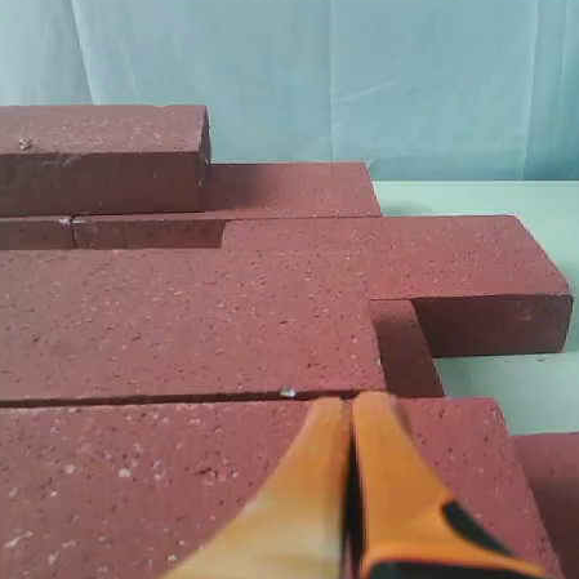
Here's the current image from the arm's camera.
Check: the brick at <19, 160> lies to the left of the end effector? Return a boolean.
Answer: True
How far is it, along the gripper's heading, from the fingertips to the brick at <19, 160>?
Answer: 14.1 inches.
